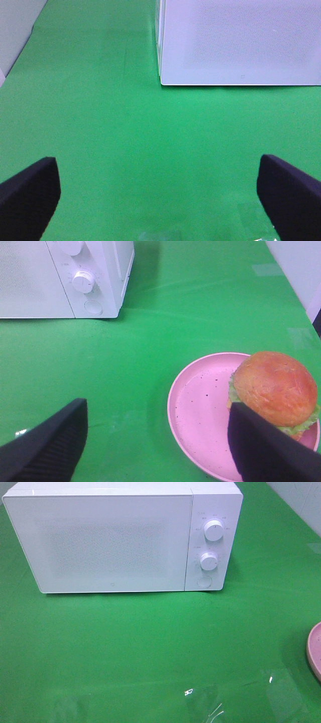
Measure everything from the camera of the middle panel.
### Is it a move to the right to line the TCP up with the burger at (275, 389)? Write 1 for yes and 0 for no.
1

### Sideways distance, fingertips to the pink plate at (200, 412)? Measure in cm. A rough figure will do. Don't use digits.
right by seven centimetres

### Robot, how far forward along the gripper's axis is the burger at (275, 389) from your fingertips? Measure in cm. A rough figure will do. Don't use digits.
seventeen centimetres

